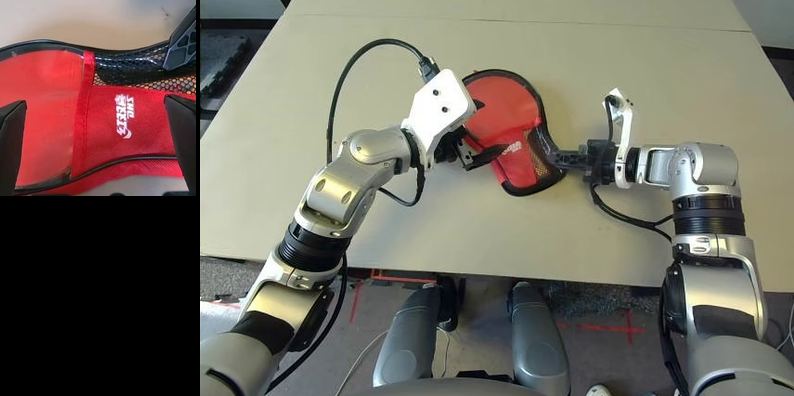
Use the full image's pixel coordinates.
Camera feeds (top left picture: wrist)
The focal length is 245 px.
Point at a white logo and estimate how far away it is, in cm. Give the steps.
Position in the image: (124, 115)
Opposite edges: (124, 94), (125, 138)
Span in the image = sqrt((125 - 124)^2 + (138 - 94)^2) = 44 px
Physical span ≈ 3.9 cm
Depth = focal length * physical span / span in the image = 245 * 3.9 / 44 = 21.7 cm
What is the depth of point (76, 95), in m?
0.242
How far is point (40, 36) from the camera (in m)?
0.329
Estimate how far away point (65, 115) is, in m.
0.234
